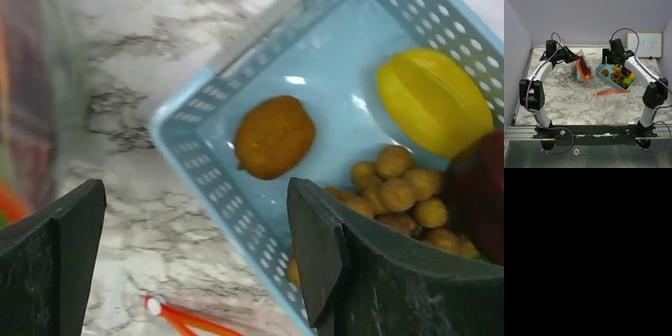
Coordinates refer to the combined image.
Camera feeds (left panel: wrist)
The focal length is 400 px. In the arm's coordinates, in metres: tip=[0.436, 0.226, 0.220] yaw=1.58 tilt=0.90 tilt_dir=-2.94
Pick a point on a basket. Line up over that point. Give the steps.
Basket: at (203, 155)
Going straight down, the gripper lands at: (252, 159)
Gap right in the image ~ -0.043 m
Gap up in the image ~ 0.002 m
Image right, in the arm's axes = (cos(yaw), sin(yaw)) = (cos(1.58), sin(1.58)) = (-0.009, 1.000)
Image up, in the arm's axes = (-sin(yaw), cos(yaw)) = (-1.000, -0.009)
Move = gap right * image right + gap up * image up = -0.043 * (-0.009, 1.000) + 0.002 * (-1.000, -0.009) = (-0.002, -0.043) m
New position = tip + move = (0.436, 0.226) + (-0.002, -0.043) = (0.434, 0.183) m
Length of the move = sqrt((-0.002)**2 + (-0.043)**2) = 0.043 m
Lined up before the move (within 0.02 m)? 0.043 >= 0.02, so no
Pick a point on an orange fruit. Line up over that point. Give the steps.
Orange fruit: at (273, 138)
Going straight down, the gripper lands at: (252, 159)
Gap right in the image ~ 0.016 m
Gap up in the image ~ 0.016 m
Image right, in the arm's axes = (cos(yaw), sin(yaw)) = (cos(1.58), sin(1.58)) = (-0.009, 1.000)
Image up, in the arm's axes = (-sin(yaw), cos(yaw)) = (-1.000, -0.009)
Move = gap right * image right + gap up * image up = 0.016 * (-0.009, 1.000) + 0.016 * (-1.000, -0.009) = (-0.016, 0.016) m
New position = tip + move = (0.436, 0.226) + (-0.016, 0.016) = (0.420, 0.242) m
Length of the move = sqrt((-0.016)**2 + 0.016**2) = 0.023 m
Lined up before the move (within 0.02 m)? 0.023 >= 0.02, so no
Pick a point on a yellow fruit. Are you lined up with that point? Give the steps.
Yellow fruit: at (435, 99)
Going straight down, the gripper lands at: (252, 159)
Gap right in the image ~ 0.129 m
Gap up in the image ~ 0.042 m
Image right, in the arm's axes = (cos(yaw), sin(yaw)) = (cos(1.58), sin(1.58)) = (-0.009, 1.000)
Image up, in the arm's axes = (-sin(yaw), cos(yaw)) = (-1.000, -0.009)
Move = gap right * image right + gap up * image up = 0.129 * (-0.009, 1.000) + 0.042 * (-1.000, -0.009) = (-0.043, 0.129) m
New position = tip + move = (0.436, 0.226) + (-0.043, 0.129) = (0.393, 0.355) m
Length of the move = sqrt((-0.043)**2 + 0.129**2) = 0.136 m
Lined up (within 0.02 m)? 0.136 >= 0.02, so no
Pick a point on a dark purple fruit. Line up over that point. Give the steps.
Dark purple fruit: at (502, 196)
Going straight down, the gripper lands at: (252, 159)
Gap right in the image ~ 0.150 m
Gap up in the image ~ -0.018 m
Image right, in the arm's axes = (cos(yaw), sin(yaw)) = (cos(1.58), sin(1.58)) = (-0.009, 1.000)
Image up, in the arm's axes = (-sin(yaw), cos(yaw)) = (-1.000, -0.009)
Move = gap right * image right + gap up * image up = 0.150 * (-0.009, 1.000) + (-0.018) * (-1.000, -0.009) = (0.017, 0.150) m
New position = tip + move = (0.436, 0.226) + (0.017, 0.150) = (0.453, 0.376) m
Length of the move = sqrt(0.017**2 + 0.150**2) = 0.151 m
Lined up before the move (within 0.02 m)? 0.151 >= 0.02, so no
